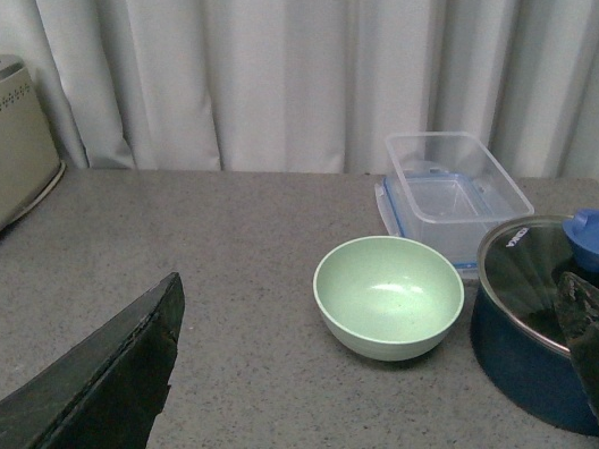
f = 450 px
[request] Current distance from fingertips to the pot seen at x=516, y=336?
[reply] I estimate 29.3 centimetres.
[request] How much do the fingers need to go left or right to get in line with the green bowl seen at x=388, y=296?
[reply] 5.7 centimetres right, roughly.
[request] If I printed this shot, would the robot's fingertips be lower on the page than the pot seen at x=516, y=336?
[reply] No.
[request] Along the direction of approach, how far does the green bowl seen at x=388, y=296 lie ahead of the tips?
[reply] 26.7 centimetres from the fingertips.
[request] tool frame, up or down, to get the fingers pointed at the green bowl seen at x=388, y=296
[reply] It's down.
